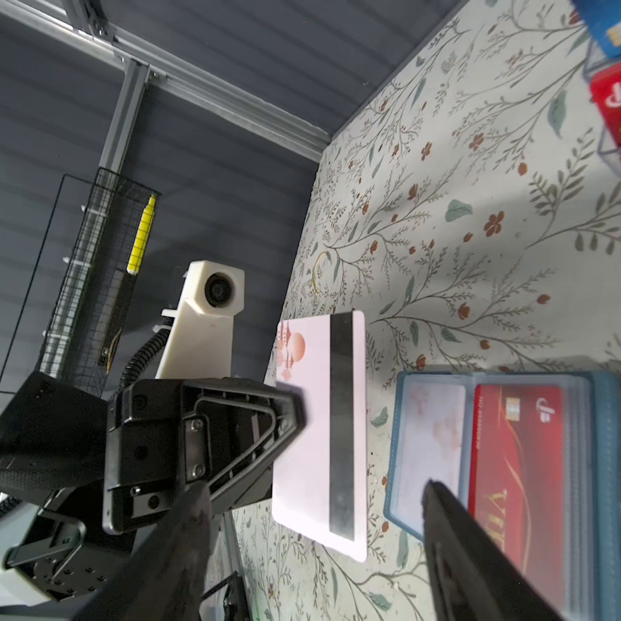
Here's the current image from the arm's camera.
**Question:** Relative to my fingertips, how far to the side is the red credit card near x=518, y=457?
**Answer:** right by 4.0 inches

**Question:** How far must the jaws travel forward to reach the level of the red credit card near x=518, y=457?
**Answer:** approx. 2.3 inches

